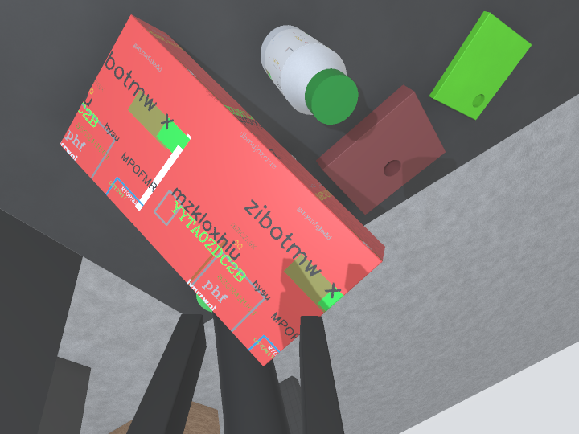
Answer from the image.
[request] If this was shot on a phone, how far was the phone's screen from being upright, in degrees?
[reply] Approximately 48°.
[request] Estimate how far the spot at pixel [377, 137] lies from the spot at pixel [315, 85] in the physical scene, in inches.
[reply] Approximately 6 inches.
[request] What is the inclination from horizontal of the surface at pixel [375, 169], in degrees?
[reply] Approximately 0°.
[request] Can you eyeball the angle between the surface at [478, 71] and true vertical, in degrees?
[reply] Approximately 90°.
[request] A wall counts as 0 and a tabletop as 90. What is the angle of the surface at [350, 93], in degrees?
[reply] Approximately 90°.
